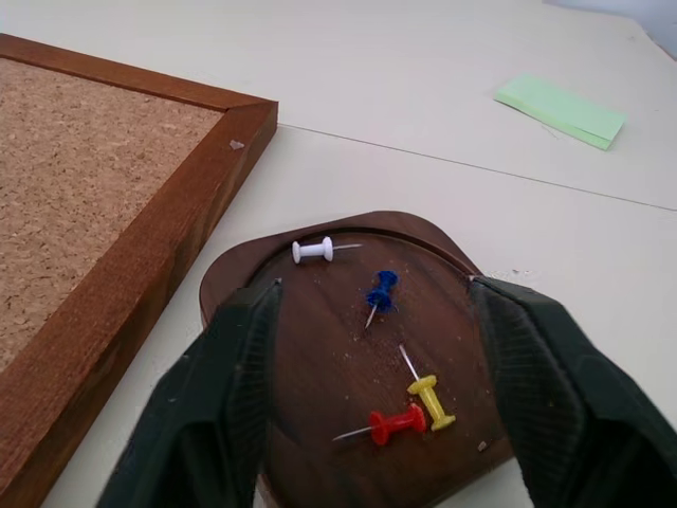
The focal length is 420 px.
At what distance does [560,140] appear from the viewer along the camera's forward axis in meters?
0.256

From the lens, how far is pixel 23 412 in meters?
0.089

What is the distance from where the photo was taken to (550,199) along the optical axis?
211 millimetres

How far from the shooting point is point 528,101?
0.283 metres

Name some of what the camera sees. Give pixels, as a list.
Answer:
- tray (317, 382)

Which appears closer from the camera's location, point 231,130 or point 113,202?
point 113,202

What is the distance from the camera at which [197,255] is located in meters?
0.146

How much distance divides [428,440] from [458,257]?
75 mm

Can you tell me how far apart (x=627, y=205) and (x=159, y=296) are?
0.232 metres

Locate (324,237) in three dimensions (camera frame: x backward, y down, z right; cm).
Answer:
(-15.9, -0.6, -0.3)

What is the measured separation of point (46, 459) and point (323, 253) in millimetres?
96

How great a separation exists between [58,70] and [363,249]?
0.539 ft

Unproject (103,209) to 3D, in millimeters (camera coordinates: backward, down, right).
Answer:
(-137, -15, -76)

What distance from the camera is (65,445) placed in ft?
0.310

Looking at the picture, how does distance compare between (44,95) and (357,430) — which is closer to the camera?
(357,430)

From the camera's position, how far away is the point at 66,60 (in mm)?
194

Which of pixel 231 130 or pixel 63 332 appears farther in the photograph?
pixel 231 130

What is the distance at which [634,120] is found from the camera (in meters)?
0.295
